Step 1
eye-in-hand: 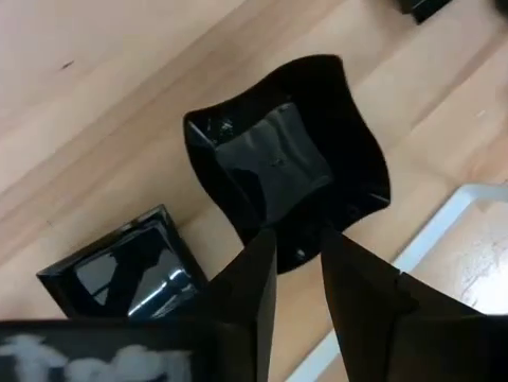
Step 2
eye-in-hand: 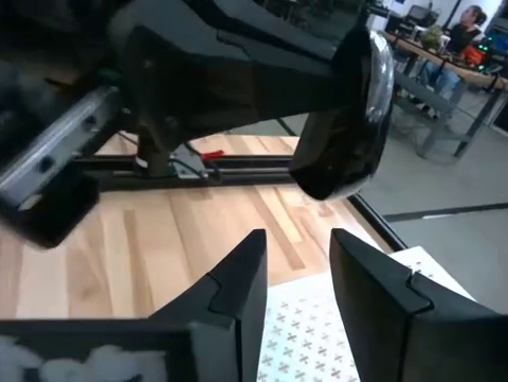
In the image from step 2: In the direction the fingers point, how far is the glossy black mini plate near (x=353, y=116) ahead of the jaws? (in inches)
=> 1.2 inches.
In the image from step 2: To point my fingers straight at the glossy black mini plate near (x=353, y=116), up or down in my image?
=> Up.
